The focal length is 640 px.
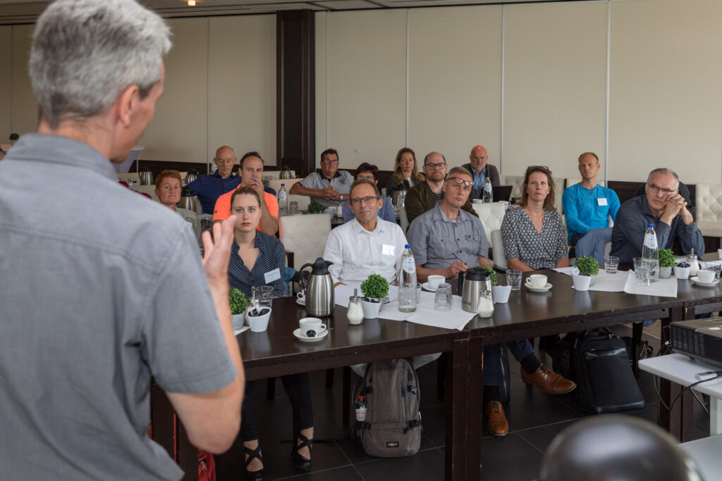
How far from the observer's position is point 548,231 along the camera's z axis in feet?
13.9

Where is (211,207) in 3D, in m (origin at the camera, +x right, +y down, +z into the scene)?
(-1.43, -0.32, 6.18)

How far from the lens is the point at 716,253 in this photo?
13.9 ft

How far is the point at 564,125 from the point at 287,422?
6.07 metres

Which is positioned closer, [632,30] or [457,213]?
[457,213]

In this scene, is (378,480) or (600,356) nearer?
(378,480)

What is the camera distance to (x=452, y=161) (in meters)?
8.76

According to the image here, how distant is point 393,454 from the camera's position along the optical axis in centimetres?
298

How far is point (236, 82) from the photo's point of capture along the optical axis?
10023 millimetres

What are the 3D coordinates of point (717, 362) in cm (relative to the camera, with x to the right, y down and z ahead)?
(115, 39, 207)

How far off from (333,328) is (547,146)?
21.0 ft

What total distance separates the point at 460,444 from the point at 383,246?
149 centimetres

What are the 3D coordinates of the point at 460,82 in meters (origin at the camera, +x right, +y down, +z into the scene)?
(1.34, -2.12, 8.62)

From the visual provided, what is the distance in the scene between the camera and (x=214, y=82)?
1023 cm

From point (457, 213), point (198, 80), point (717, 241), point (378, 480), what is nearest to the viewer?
point (378, 480)

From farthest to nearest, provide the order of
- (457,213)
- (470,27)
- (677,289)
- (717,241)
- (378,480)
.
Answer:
(470,27) → (717,241) → (457,213) → (677,289) → (378,480)

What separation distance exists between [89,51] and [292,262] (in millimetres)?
3797

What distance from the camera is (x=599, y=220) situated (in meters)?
6.13

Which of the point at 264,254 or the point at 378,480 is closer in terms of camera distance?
the point at 378,480

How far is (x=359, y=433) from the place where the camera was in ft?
10.0

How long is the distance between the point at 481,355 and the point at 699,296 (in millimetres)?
1344

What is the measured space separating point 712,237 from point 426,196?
3689mm

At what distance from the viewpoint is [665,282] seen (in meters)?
3.42
